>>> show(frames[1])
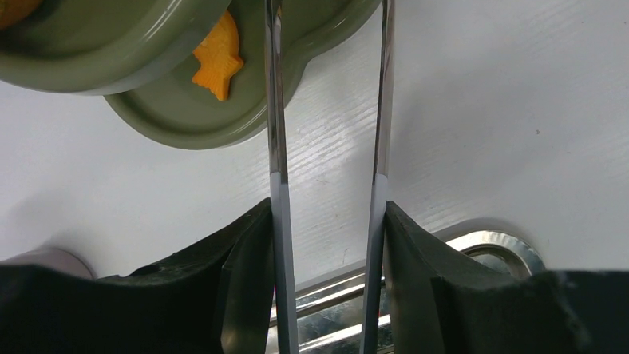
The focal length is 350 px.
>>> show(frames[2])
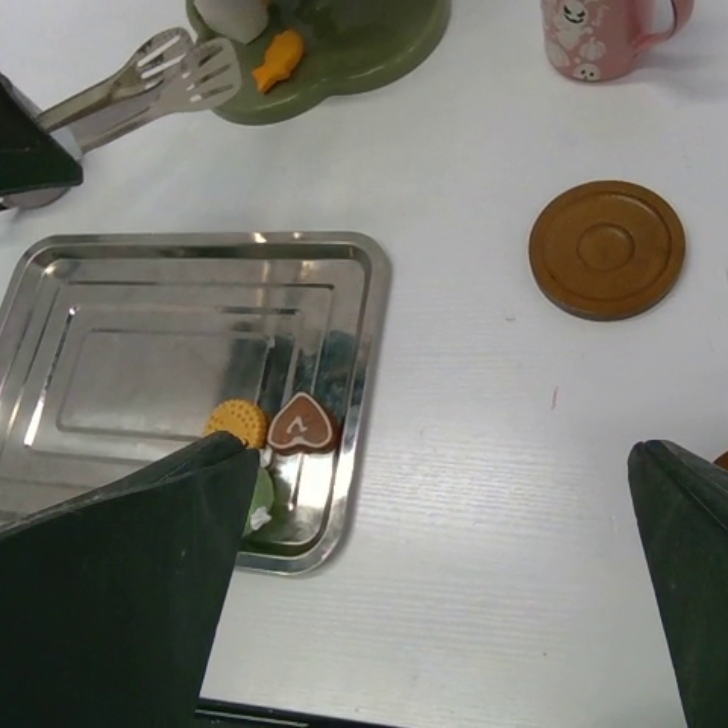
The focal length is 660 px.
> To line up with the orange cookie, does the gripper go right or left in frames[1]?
Left.
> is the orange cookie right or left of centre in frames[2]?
Left.
